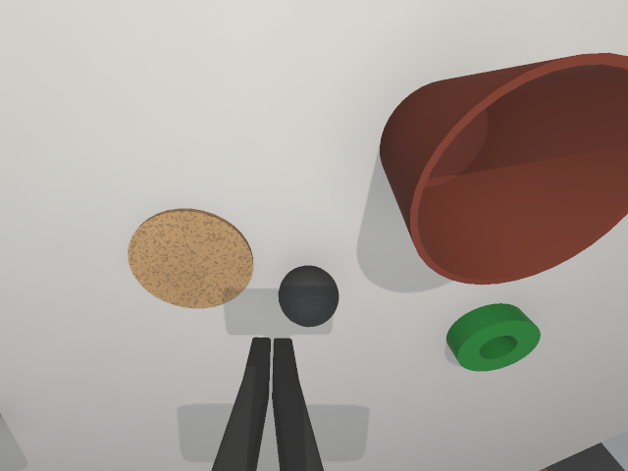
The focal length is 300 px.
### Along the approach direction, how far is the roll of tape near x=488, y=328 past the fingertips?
9.1 cm

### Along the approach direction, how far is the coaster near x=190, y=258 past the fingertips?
9.2 cm

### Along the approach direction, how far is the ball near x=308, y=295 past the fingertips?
6.4 cm

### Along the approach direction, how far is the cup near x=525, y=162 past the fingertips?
7.3 cm

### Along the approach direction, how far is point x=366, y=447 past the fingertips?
11.2 cm

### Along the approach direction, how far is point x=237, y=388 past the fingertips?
10.1 cm

